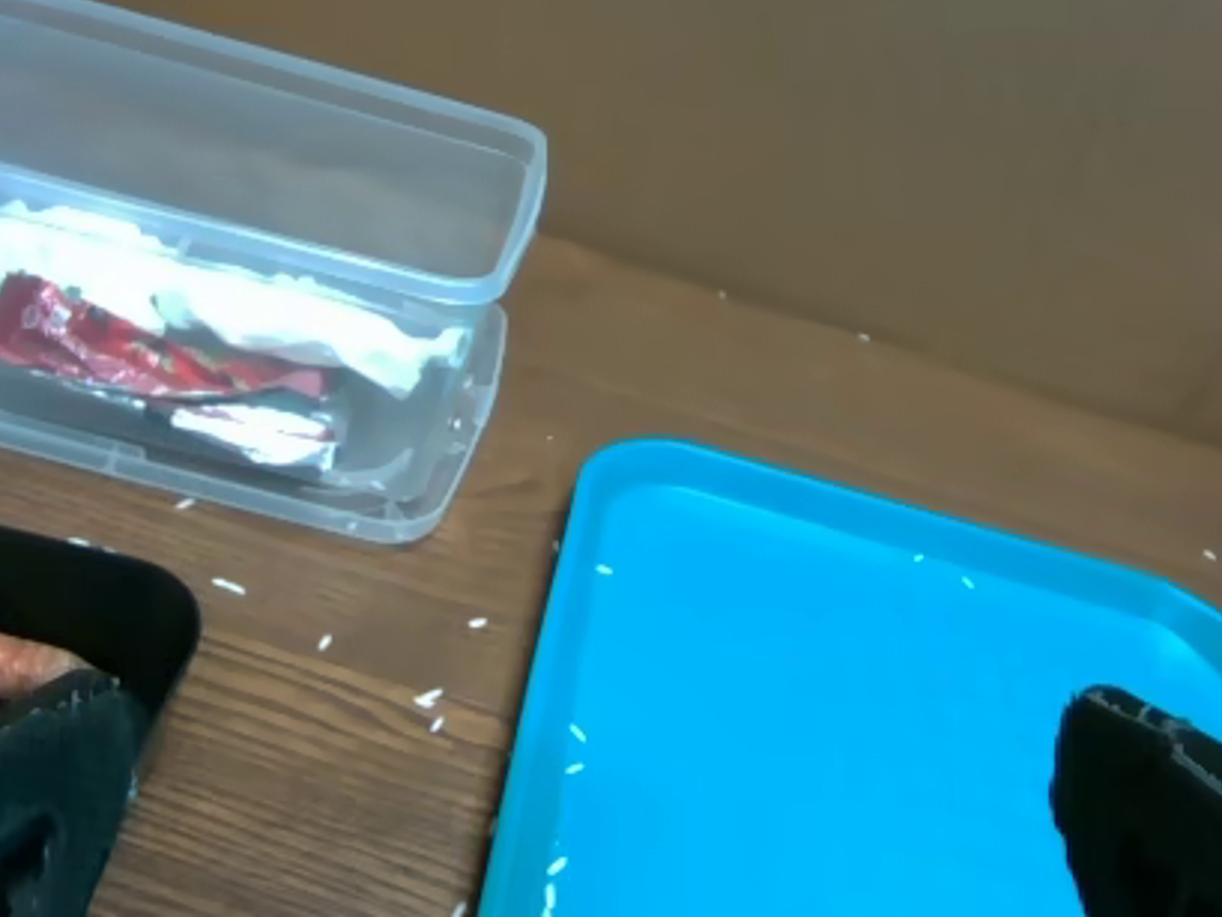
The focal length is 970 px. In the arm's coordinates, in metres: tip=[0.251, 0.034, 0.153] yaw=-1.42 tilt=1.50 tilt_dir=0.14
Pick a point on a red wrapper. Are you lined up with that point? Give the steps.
Red wrapper: at (46, 333)
Going straight down, the gripper lands: below the image
Gap right in the image: about -0.161 m
Gap up in the image: about 0.228 m
Image right, in the arm's axes = (cos(yaw), sin(yaw)) = (cos(-1.42), sin(-1.42)) = (0.150, -0.989)
Image up, in the arm's axes = (-sin(yaw), cos(yaw)) = (0.989, 0.150)
Move = gap right * image right + gap up * image up = -0.161 * (0.150, -0.989) + 0.228 * (0.989, 0.150) = (0.201, 0.193) m
Target = tip + move = (0.251, 0.034) + (0.201, 0.193) = (0.452, 0.227) m
Distance to move = sqrt(0.201^2 + 0.193^2) = 0.279 m
Lined up (within 0.02 m)? 0.279 >= 0.02, so no
